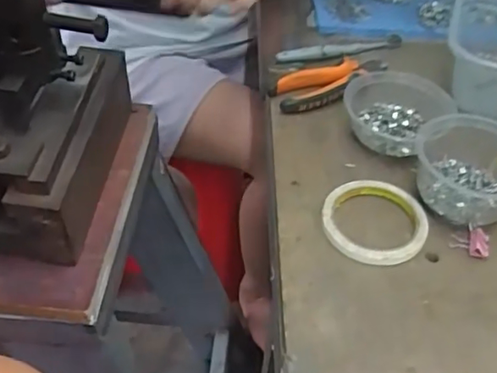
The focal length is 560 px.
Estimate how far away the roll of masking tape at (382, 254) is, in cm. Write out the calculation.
Edges: (322, 223), (429, 223)
Physical span across the view ≈ 9.9 cm
Apparent span = 429 - 322 = 107 px
Depth = focal length × physical span / apparent span = 560 × 9.9 / 107 = 51.8 cm
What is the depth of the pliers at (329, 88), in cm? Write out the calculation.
Edges: (280, 108), (386, 64)
Physical span across the view ≈ 13.3 cm
Apparent span = √((386 - 280)² + (108 - 64)²) = 115 px
Depth = focal length × physical span / apparent span = 560 × 13.3 / 115 = 64.8 cm
